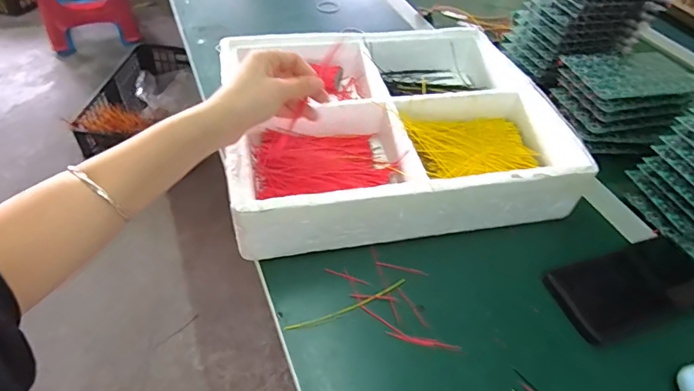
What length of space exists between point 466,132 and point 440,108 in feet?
0.145

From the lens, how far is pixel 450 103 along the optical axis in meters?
0.558

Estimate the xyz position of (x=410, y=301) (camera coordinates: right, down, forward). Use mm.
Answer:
(63, 105, 443)

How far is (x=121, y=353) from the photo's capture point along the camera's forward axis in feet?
3.733

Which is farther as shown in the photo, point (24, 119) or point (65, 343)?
point (24, 119)

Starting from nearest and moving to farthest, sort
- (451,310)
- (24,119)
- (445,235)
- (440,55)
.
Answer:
(451,310), (445,235), (440,55), (24,119)

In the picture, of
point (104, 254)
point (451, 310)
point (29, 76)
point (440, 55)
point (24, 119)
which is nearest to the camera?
point (451, 310)

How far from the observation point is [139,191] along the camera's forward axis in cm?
36.3

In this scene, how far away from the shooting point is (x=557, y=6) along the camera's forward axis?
2.250ft

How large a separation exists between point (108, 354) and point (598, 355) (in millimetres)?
1126

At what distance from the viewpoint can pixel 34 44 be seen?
2.166m

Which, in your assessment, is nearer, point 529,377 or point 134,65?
point 529,377

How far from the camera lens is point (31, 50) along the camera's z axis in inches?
84.36

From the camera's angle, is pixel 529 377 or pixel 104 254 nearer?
pixel 529 377

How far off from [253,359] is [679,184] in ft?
3.237

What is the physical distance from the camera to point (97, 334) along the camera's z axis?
114.9 cm

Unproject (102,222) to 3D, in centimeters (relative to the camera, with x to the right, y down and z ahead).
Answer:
(-18.6, 2.0, 34.3)

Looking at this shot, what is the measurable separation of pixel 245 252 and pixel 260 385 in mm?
787

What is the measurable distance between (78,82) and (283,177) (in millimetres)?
1890

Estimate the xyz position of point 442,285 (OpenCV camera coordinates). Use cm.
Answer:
(9.7, 9.1, 45.8)

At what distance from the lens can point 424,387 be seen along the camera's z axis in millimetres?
390

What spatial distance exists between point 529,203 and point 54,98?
6.767 feet

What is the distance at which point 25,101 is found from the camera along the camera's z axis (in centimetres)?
189.0
